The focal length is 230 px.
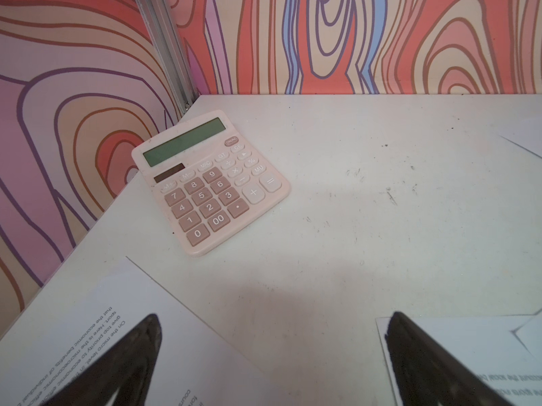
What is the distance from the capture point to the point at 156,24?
367mm

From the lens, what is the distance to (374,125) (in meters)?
0.31

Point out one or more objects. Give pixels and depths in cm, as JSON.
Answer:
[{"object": "calculator", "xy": [208, 181], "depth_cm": 24.1}]

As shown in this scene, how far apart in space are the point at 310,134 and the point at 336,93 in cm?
15.8

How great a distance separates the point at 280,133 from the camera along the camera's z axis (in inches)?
12.71

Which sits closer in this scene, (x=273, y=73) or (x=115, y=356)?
(x=115, y=356)

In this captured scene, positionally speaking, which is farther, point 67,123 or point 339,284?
point 67,123

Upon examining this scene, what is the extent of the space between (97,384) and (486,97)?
0.48 m

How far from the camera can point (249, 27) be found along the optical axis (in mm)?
385

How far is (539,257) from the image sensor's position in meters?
0.17

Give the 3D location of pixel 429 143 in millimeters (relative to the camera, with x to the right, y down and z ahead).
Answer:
(190, -67, 273)

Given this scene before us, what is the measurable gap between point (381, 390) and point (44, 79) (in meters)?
0.39

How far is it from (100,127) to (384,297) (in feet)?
1.20

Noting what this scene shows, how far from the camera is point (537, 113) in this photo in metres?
0.29

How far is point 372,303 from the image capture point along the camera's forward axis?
0.552ft

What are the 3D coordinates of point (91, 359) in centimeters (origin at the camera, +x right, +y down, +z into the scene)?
(-13.0, 10.6, 16.8)

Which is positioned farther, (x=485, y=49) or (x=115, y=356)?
(x=485, y=49)

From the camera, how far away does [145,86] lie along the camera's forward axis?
35.5 cm
